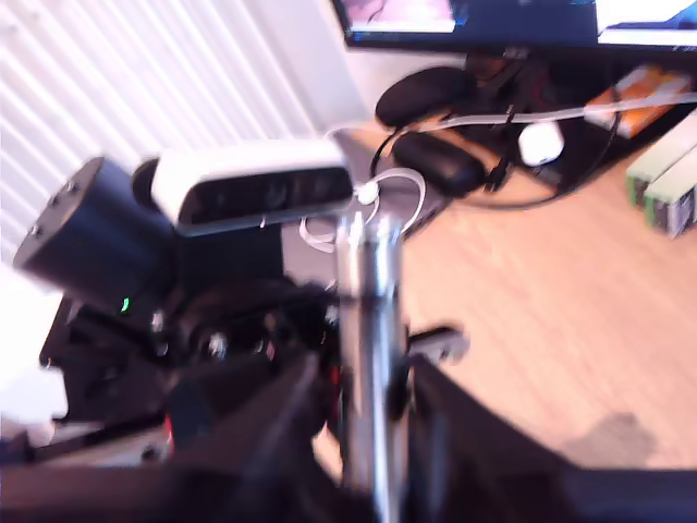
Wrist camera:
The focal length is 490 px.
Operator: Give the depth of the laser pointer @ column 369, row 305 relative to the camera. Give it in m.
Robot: 0.115 m
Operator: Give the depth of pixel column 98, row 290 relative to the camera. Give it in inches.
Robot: 8.3 in
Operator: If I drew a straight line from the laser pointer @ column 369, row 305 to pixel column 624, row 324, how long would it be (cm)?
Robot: 41.1 cm
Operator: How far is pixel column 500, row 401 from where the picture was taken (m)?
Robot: 0.447 m
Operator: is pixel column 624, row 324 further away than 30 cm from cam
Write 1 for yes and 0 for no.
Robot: 1
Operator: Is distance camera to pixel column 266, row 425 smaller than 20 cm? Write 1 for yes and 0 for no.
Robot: 1
